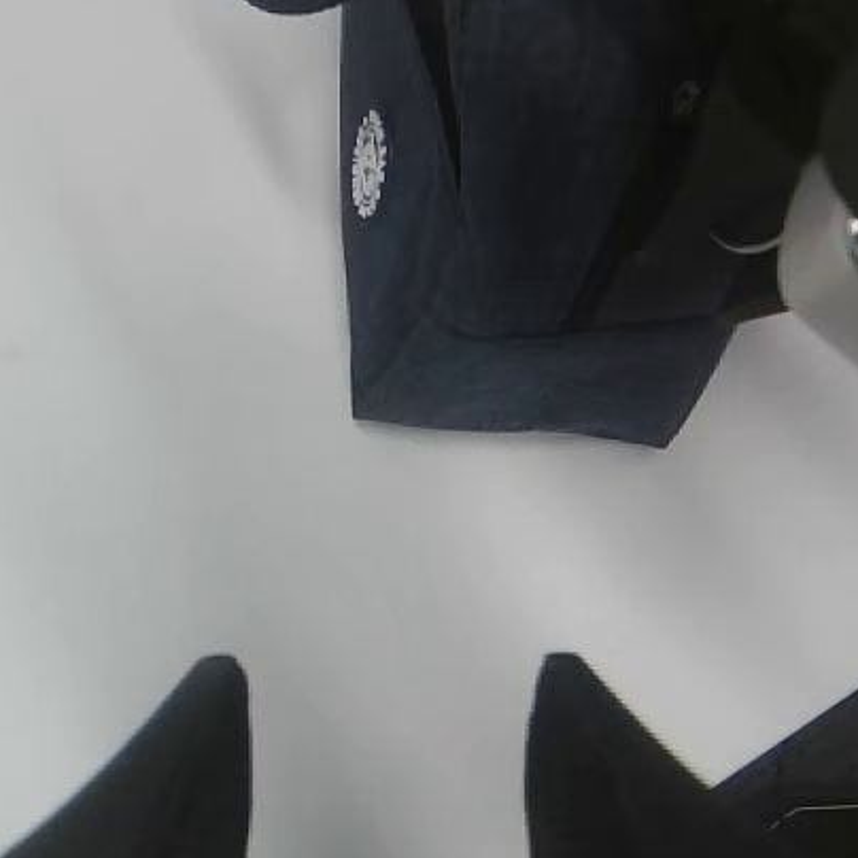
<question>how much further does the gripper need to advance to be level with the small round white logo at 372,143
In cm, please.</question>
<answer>26.5 centimeters in the pointing direction.</answer>
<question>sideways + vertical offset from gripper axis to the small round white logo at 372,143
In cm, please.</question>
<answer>Move 0.3 centimeters left and 4.4 centimeters up.</answer>
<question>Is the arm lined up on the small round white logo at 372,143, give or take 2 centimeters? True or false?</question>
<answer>false</answer>
